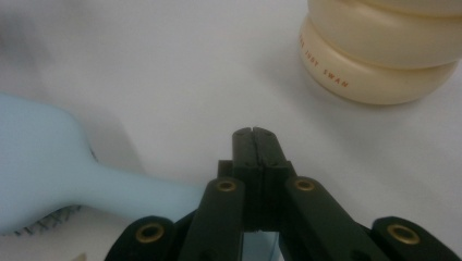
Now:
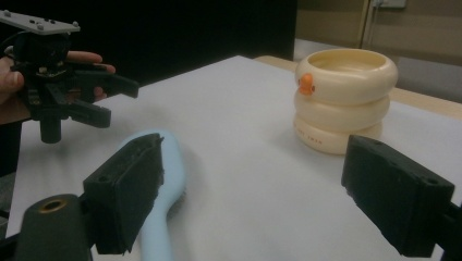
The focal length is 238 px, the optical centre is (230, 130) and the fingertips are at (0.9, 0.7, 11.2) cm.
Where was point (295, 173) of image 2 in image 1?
[296, 135]
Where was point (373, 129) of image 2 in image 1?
[445, 68]
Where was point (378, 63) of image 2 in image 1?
out of view
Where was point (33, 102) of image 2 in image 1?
out of view
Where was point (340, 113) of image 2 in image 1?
[398, 31]
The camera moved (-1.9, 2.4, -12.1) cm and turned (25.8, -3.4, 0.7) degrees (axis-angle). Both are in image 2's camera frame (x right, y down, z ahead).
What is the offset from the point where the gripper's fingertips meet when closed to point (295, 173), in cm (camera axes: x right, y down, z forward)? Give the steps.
Same point in image 1: (296, 135)
Lens distortion: small
Without the rotation = (296, 135) rotated by (-25.8, 3.4, -0.7) degrees = (322, 252)
Disparity in y = 252 - 173 = 79 px
Pixels from centre = 252 - 130 = 122 px
Depth = (focal length * move down - pixels from centre * move ahead) / disparity = (238 * 2.4 - 122 * (-12.1)) / 79 = (571.2 - (-1476.2)) / 79 = 2047.4 / 79 = 25.9 cm
Right of the camera = (x - centre x) * depth / focal length = (295 - 230) * 25.9 / 238 = 7.1 cm
Down from the camera = (y - centre y) * depth / focal length = (173 - 130) * 25.9 / 238 = 4.7 cm
From the fingertips = (right, down, depth) - fingertips = (7.1, 4.7, 25.9) - (0.9, 0.7, 11.2) = (6.2, 4.0, 14.7) cm
Between the fingers? no
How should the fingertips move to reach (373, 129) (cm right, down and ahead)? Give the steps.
Same point in image 1: (445, 68)
Lens distortion: small
Without the rotation = (445, 68) rotated by (-25.8, 3.4, -0.7) degrees = (468, 174)
Disparity in x = 468 - 373 = 95 px
Pixels from centre = 468 - 230 = 238 px
Depth = (focal length * move right - pixels from centre * move ahead) / disparity = (238 * (-1.9) - 238 * (-12.1)) / 95 = (-452.2 - (-2879.8)) / 95 = 2427.6 / 95 = 25.6 cm
Right of the camera = (x - centre x) * depth / focal length = (373 - 230) * 25.6 / 238 = 15.4 cm
Down from the camera = (y - centre y) * depth / focal length = (129 - 130) * 25.6 / 238 = -0.1 cm
From the fingertips = (right, down, depth) - fingertips = (15.4, -0.1, 25.6) - (0.9, 0.7, 11.2) = (14.5, -0.8, 14.4) cm
Between the fingers? no
